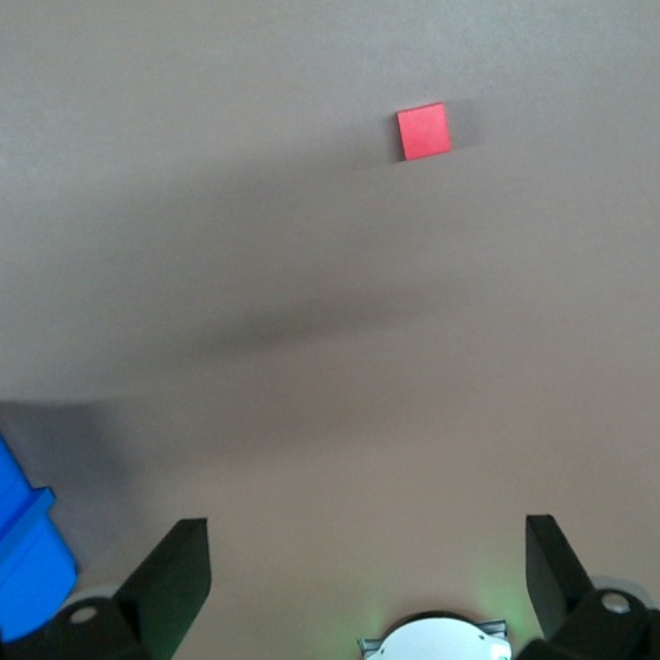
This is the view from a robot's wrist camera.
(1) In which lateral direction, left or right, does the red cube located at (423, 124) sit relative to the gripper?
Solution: That's right.
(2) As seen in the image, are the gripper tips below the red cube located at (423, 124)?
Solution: Yes.
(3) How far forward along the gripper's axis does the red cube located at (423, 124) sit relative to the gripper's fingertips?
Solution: 26.3 centimetres in the pointing direction.
